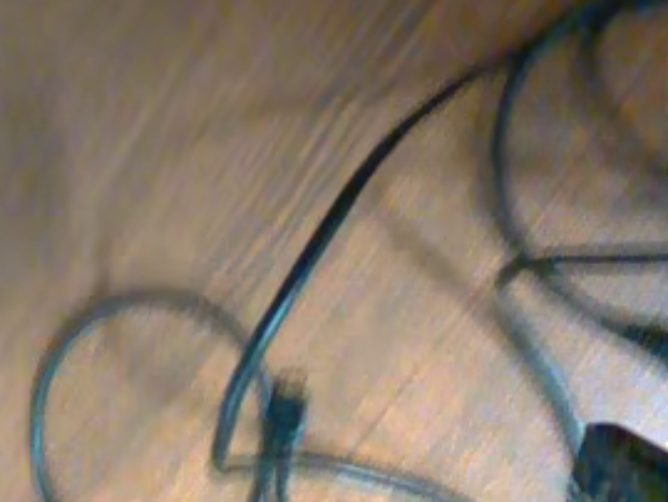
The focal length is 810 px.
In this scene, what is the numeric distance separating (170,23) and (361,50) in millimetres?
97

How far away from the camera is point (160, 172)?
15.33 inches

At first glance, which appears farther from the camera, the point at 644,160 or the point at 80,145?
the point at 80,145

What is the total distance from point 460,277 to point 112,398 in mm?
175

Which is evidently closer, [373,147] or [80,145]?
[373,147]

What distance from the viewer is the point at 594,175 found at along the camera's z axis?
1.166 feet

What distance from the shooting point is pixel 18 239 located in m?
0.40

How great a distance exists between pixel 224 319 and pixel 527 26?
0.615ft

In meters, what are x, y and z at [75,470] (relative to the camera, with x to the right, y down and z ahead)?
(-0.129, 0.110, 0.396)

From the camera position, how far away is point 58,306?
0.40 metres

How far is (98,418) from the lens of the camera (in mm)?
394

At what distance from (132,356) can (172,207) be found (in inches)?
2.99

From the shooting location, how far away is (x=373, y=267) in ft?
1.22

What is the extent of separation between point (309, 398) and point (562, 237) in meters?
0.13

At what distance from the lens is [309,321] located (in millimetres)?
376

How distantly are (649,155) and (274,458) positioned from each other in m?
0.20

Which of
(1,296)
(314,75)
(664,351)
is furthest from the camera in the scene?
(1,296)

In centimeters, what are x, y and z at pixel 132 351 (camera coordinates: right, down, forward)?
(-9.9, 5.0, 39.1)

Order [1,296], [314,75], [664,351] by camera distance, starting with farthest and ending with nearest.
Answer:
1. [1,296]
2. [314,75]
3. [664,351]

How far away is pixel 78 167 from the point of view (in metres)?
0.40

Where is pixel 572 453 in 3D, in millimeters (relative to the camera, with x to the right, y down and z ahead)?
(93, 81, 356)

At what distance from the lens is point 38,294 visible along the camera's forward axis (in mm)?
401

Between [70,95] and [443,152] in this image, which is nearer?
[443,152]
